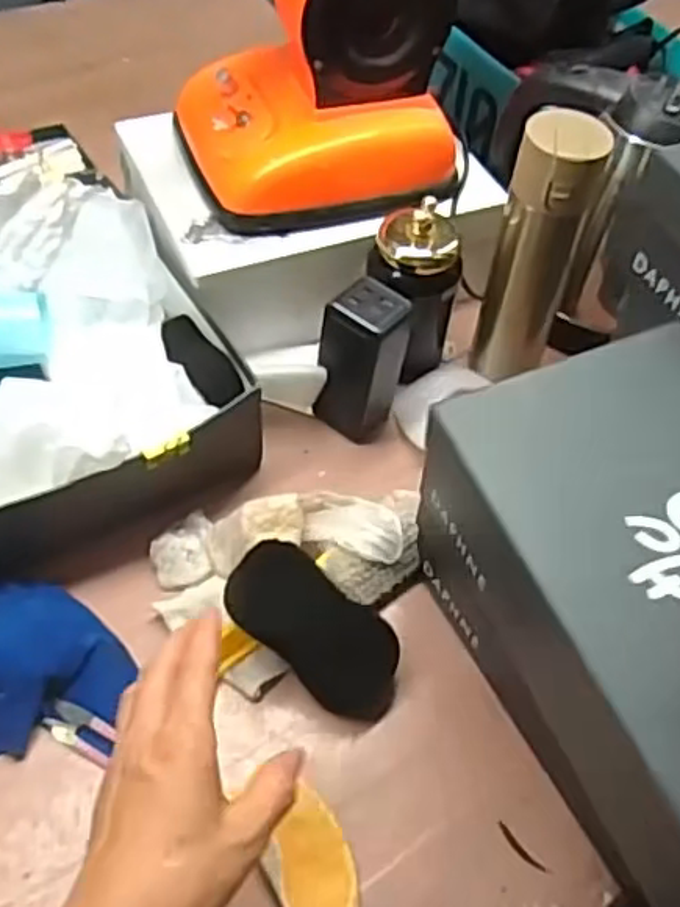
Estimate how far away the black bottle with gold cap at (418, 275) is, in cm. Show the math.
Opposite edges: (393, 212), (440, 364)
True span ~ 13.1 cm
Apparent span = sqrt((440 - 393)**2 + (364 - 212)**2) = 159 px
Focal length ~ 870 px
Distance = focal length * true span / apparent span = 870 * 13.1 / 159 = 71.7 cm
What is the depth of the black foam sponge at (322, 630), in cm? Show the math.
Opposite edges: (242, 560), (392, 702)
True span ~ 14.1 cm
Apparent span = sqrt((392 - 242)**2 + (702 - 560)**2) = 207 px
Distance = focal length * true span / apparent span = 870 * 14.1 / 207 = 59.3 cm
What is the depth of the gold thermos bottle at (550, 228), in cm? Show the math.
Opposite edges: (576, 109), (493, 381)
True span ~ 23.0 cm
Apparent span = sqrt((576 - 493)**2 + (381 - 109)**2) = 284 px
Distance = focal length * true span / apparent span = 870 * 23.0 / 284 = 70.5 cm
